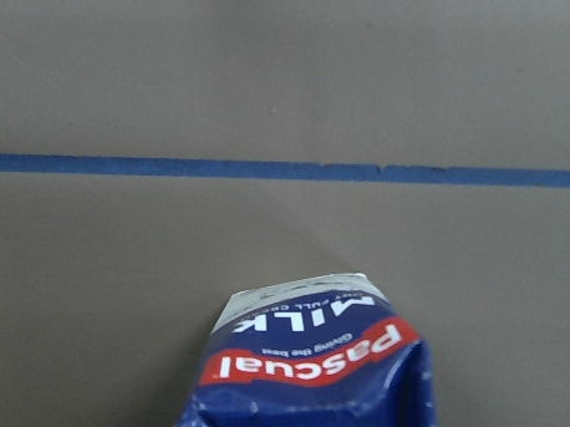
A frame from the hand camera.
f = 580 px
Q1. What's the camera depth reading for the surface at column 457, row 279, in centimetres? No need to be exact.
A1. 32 cm

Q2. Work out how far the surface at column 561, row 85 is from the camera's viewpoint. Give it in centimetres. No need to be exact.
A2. 32 cm

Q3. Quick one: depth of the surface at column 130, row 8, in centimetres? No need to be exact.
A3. 32 cm

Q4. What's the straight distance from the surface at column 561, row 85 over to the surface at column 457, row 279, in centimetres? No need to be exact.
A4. 12 cm

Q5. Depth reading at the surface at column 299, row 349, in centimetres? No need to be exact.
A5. 17 cm

